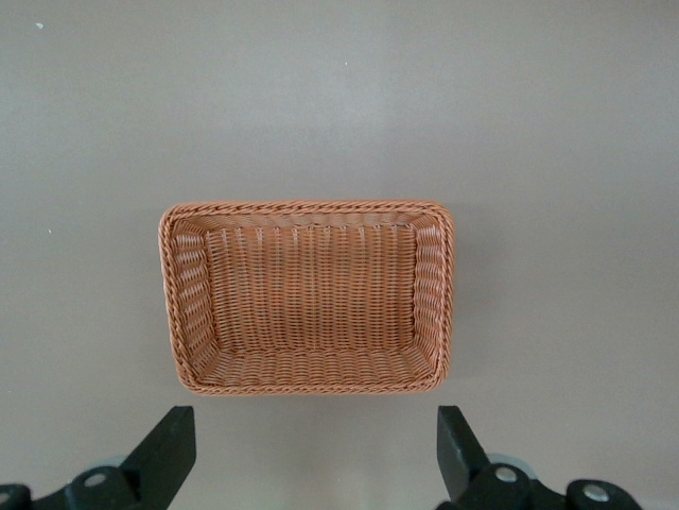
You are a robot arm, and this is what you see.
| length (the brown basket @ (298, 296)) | 34cm. |
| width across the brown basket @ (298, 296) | 24cm. |
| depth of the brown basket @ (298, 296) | 55cm. |
